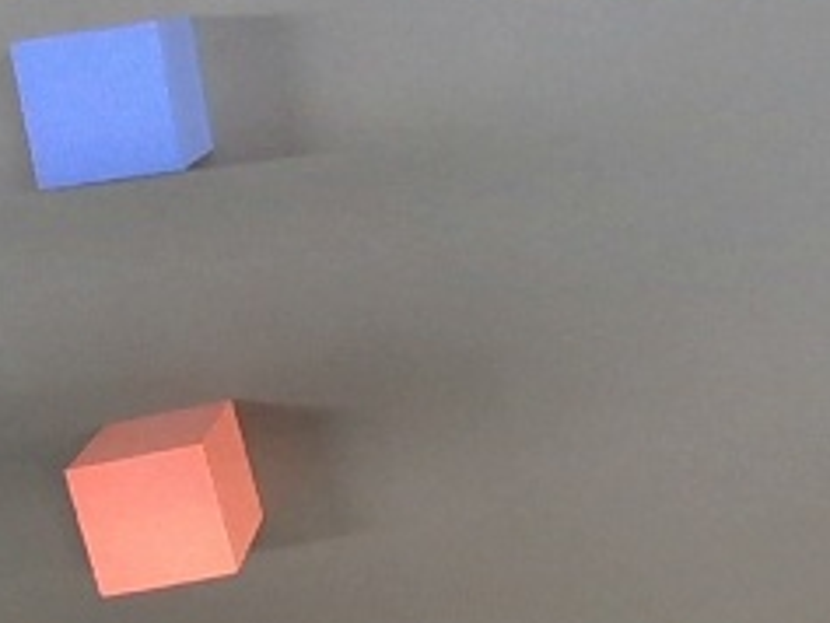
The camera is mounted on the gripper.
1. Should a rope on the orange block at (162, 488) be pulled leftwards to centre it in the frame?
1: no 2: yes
1
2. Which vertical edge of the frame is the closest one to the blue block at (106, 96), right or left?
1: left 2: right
1
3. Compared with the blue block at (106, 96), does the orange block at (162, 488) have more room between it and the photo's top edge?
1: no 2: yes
2
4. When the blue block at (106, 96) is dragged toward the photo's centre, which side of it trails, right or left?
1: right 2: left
2
